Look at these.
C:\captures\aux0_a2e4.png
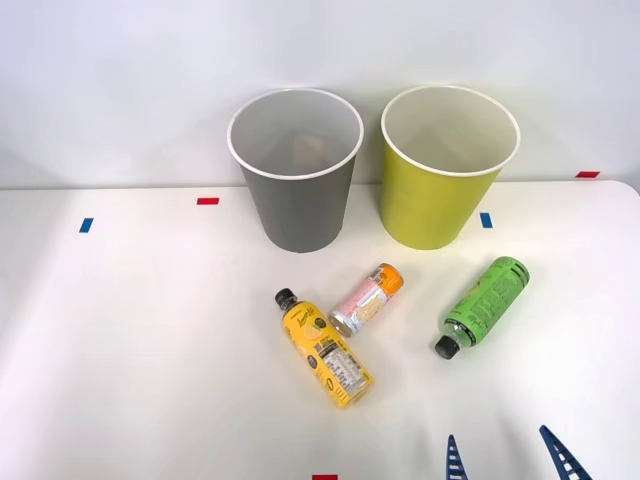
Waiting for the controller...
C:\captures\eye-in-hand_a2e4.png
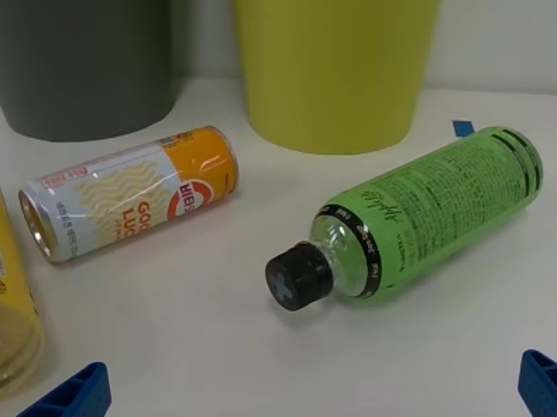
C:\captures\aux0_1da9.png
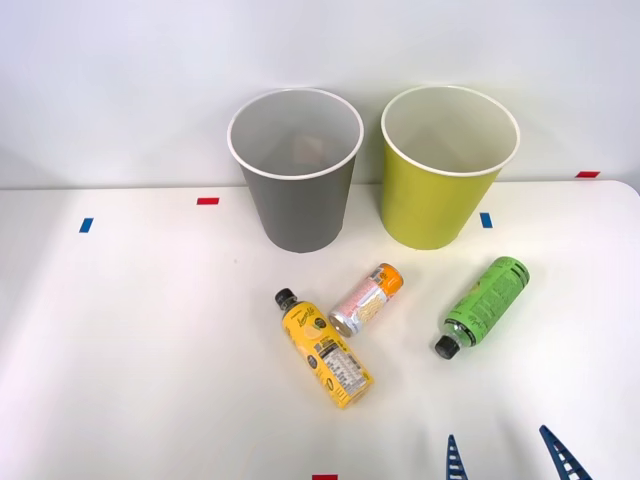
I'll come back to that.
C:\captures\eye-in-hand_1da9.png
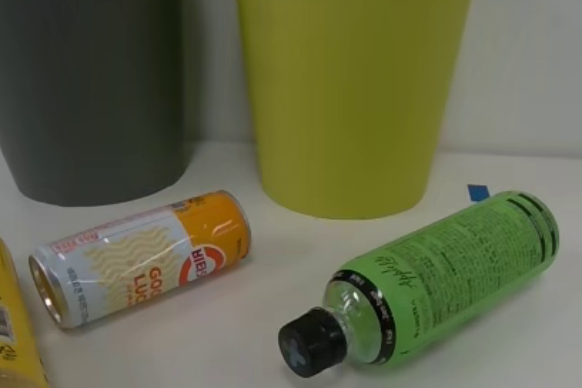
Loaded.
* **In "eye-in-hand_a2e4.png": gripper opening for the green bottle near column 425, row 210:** 6.2 cm
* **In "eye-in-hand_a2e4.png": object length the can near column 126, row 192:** 13.6 cm
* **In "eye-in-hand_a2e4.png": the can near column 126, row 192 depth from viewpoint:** 34.3 cm
